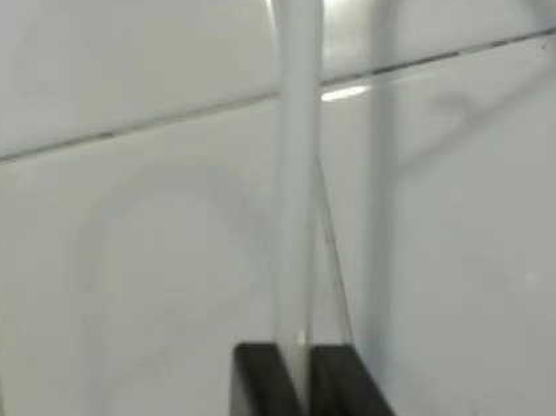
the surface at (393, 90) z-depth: 308 mm.
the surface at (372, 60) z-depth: 310 mm.
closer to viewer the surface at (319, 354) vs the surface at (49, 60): The surface at (319, 354).
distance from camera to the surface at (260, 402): 146 mm.
